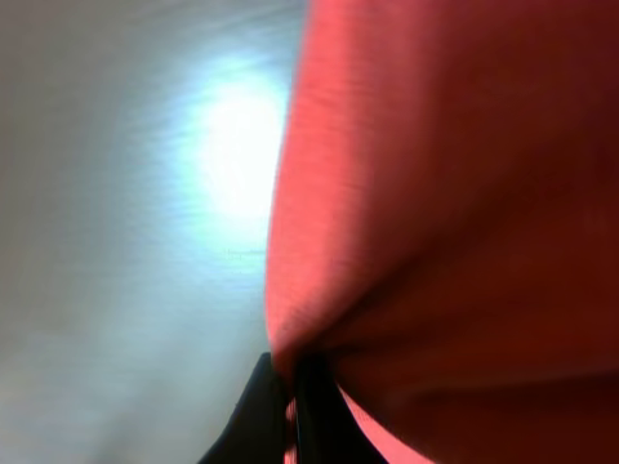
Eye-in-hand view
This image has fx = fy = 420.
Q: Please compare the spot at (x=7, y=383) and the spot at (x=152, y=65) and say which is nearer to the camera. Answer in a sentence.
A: Measured from the camera, the closer of the spot at (x=7, y=383) and the spot at (x=152, y=65) is the spot at (x=152, y=65).
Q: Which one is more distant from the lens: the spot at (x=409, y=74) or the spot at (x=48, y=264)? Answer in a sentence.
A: Between the spot at (x=409, y=74) and the spot at (x=48, y=264), the one lying at greater depth is the spot at (x=48, y=264).
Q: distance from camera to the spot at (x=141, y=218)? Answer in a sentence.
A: Looking through the camera, the spot at (x=141, y=218) is about 88 mm away.
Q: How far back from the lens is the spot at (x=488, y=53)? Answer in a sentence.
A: Along the camera's viewing axis, the spot at (x=488, y=53) is 72 mm out.
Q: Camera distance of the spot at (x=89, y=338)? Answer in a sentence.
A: By my estimate, the spot at (x=89, y=338) is 121 mm from the camera.
